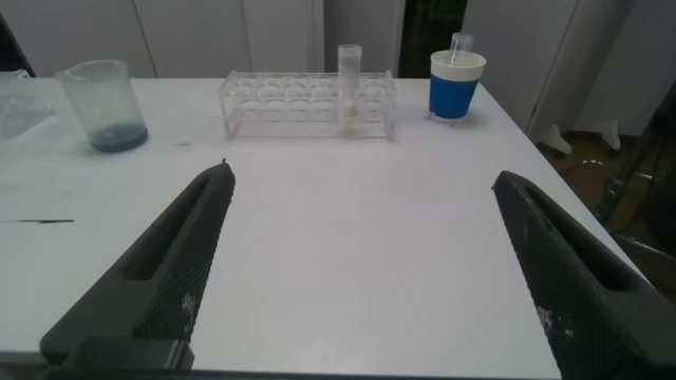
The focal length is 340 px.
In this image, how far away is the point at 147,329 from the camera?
68 mm

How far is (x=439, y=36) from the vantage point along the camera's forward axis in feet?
7.931

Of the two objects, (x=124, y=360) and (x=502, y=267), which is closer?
(x=124, y=360)

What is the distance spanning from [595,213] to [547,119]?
71.5 centimetres

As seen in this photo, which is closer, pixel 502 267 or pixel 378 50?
pixel 502 267

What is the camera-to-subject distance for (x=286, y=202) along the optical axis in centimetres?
38.2

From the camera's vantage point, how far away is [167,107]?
58.0 centimetres

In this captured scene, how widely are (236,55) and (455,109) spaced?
1.098 meters

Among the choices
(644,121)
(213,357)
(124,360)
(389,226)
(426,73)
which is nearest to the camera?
(124,360)

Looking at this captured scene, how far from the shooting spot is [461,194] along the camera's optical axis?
39.0cm

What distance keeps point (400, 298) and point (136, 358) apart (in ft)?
0.819

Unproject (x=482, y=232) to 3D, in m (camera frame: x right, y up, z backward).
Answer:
(0.148, -0.039, -0.344)

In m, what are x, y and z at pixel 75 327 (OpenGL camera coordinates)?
(-0.049, -0.026, -0.065)

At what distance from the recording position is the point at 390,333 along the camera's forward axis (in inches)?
10.34

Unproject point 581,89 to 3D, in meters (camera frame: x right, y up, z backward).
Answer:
(1.185, 0.504, -1.633)

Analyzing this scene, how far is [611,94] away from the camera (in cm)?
167.4

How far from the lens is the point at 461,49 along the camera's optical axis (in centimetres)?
50.5

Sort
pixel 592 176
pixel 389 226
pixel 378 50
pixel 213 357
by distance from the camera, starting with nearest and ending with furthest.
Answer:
pixel 213 357 < pixel 389 226 < pixel 378 50 < pixel 592 176

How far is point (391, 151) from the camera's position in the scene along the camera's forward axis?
463 millimetres

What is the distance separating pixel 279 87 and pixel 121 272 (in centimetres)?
44.6

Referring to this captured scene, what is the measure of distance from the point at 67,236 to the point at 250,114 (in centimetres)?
25.9

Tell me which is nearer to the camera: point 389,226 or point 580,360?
point 580,360

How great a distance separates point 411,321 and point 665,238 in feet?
4.859
